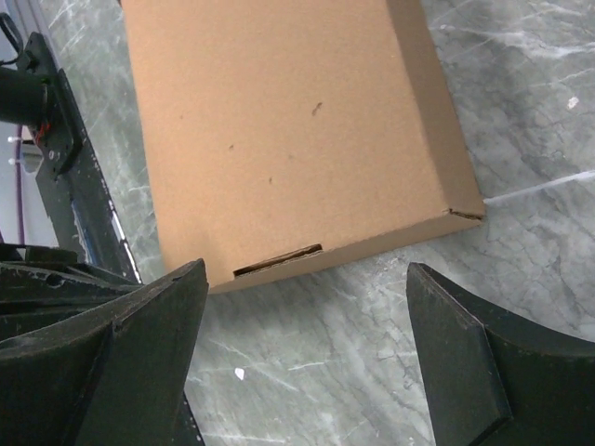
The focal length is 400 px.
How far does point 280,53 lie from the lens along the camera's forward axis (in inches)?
7.98

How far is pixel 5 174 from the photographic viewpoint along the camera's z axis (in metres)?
0.604

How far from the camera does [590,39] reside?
0.172 meters

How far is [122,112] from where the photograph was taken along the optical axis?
16.45 inches

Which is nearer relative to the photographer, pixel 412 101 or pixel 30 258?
pixel 412 101

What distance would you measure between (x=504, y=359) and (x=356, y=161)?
0.119m

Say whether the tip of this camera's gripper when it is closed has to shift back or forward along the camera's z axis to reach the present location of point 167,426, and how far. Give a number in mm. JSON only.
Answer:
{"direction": "back", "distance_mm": 35}

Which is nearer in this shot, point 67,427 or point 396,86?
point 67,427

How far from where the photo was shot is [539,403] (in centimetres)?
5.7

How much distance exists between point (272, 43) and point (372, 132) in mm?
78

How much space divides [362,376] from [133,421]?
175 millimetres

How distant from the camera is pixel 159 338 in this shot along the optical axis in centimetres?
10.8

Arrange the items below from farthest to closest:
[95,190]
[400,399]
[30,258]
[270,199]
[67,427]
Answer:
[95,190]
[30,258]
[400,399]
[270,199]
[67,427]

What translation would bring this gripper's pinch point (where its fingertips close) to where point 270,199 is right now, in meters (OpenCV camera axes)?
(-0.017, -0.030, 0.056)

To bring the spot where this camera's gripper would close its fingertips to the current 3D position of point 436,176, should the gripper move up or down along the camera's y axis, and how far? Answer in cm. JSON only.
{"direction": "up", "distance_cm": 3.6}

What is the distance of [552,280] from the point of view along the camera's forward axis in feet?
0.593

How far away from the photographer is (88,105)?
46.2 centimetres

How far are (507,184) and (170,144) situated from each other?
196 millimetres

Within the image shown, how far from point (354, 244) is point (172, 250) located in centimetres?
12.7

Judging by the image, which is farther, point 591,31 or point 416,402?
point 416,402

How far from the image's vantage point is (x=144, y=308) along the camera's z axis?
0.100 metres

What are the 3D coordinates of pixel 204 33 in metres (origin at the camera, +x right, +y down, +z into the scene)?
(-0.054, -0.111, 0.239)

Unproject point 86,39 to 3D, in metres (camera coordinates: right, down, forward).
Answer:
(-0.238, -0.208, 0.467)

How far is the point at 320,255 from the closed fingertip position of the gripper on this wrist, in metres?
0.043

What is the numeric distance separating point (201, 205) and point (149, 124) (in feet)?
0.251

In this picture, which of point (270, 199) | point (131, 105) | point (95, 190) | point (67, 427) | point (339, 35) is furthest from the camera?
point (95, 190)

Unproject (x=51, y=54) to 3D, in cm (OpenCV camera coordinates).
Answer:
(-31.0, -21.4, 52.5)
